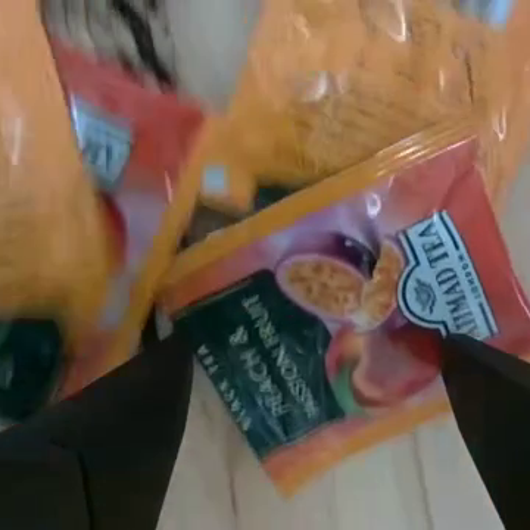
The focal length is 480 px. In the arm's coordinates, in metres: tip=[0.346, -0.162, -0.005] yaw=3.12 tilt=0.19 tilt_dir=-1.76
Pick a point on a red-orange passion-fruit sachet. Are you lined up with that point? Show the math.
Red-orange passion-fruit sachet: at (352, 331)
Going straight down, the gripper lands at: (319, 348)
Gap right in the image ≈ 0.007 m
Gap up in the image ≈ 0.004 m
Image right, in the arm's axes = (cos(yaw), sin(yaw)) = (cos(3.12), sin(3.12)) = (-1.000, 0.022)
Image up, in the arm's axes = (-sin(yaw), cos(yaw)) = (-0.022, -1.000)
Move = gap right × image right + gap up × image up = 0.007 × (-1.000, 0.022) + 0.004 × (-0.022, -1.000) = (-0.007, -0.004) m
Target = tip + move = (0.346, -0.162) + (-0.007, -0.004) = (0.339, -0.166) m
Length of the move = √((-0.007)² + (-0.004)²) = 0.008 m
Lined up (within 0.02 m)? 0.008 < 0.02, so yes
